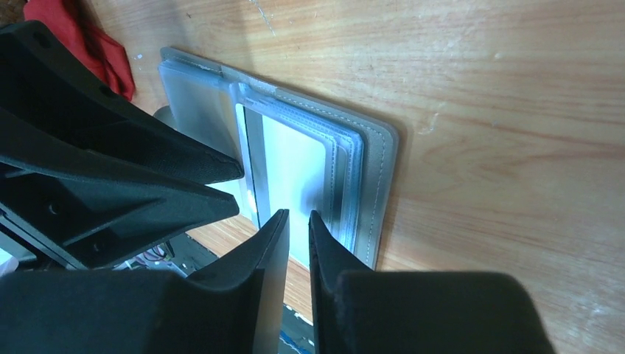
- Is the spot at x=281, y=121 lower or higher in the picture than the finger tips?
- higher
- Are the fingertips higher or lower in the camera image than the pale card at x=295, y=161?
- lower
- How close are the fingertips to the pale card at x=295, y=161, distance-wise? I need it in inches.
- 1.0 in
